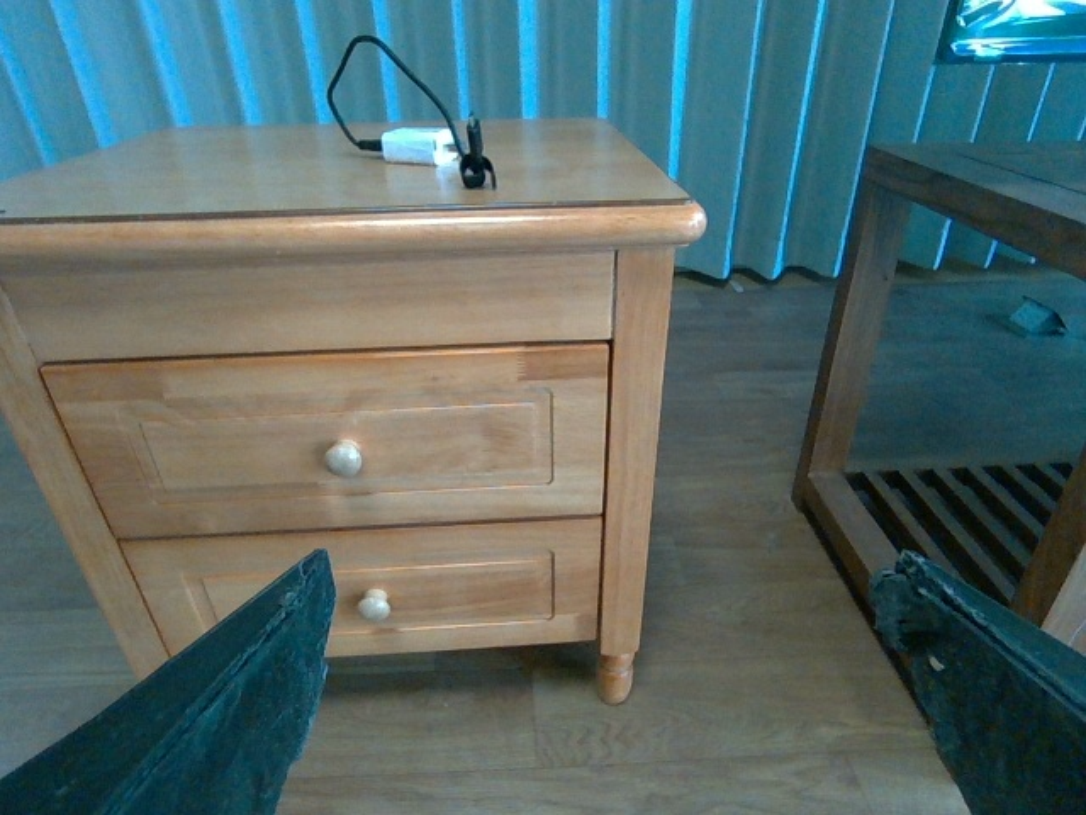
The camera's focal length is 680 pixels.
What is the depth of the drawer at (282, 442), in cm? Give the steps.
True span ≈ 36.8 cm
Edge pixels: (77, 452), (604, 428)
Span in the image = √((604 − 77)² + (452 − 428)²) = 528 px
Distance = focal length × true span / span in the image = 680 × 36.8 / 528 = 47.4 cm
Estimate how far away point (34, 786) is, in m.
0.058
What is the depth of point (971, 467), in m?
0.923
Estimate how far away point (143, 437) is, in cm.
46.1
